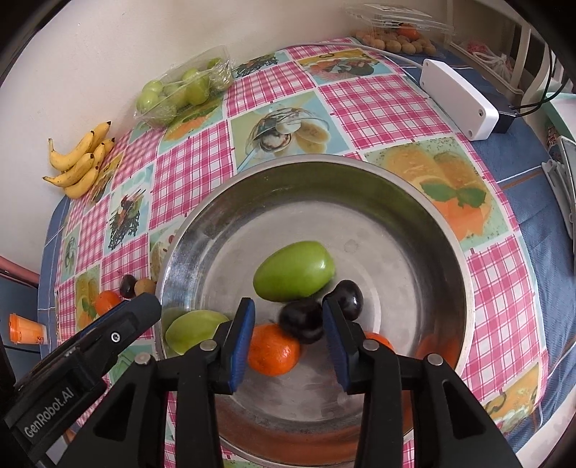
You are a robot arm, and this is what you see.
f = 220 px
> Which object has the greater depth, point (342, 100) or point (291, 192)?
point (342, 100)
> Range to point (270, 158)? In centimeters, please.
21.1 cm
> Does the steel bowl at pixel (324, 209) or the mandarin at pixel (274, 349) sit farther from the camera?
the steel bowl
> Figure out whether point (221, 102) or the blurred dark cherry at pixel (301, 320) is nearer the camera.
the blurred dark cherry at pixel (301, 320)
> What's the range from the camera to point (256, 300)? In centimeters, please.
17.1 cm
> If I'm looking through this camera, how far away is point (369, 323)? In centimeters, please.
14.3 cm
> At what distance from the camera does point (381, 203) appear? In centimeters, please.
15.1 cm
